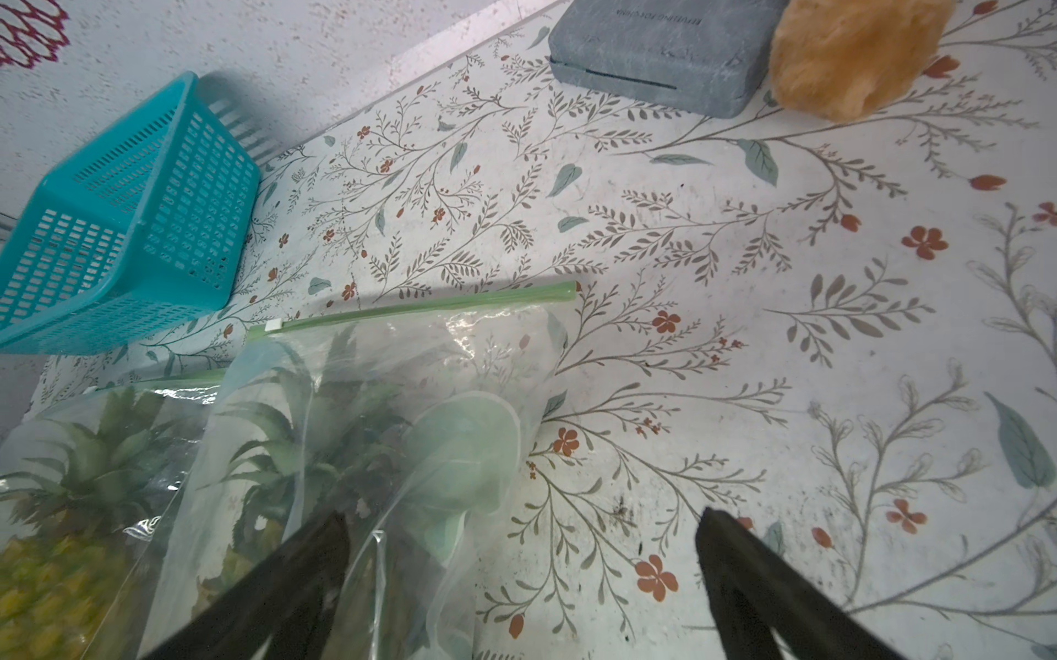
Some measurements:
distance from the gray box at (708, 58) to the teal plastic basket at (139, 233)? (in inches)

The distance is about 18.7 inches.

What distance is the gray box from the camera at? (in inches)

It's about 9.2 inches away.

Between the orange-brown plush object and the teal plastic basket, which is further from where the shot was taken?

The teal plastic basket is deeper.

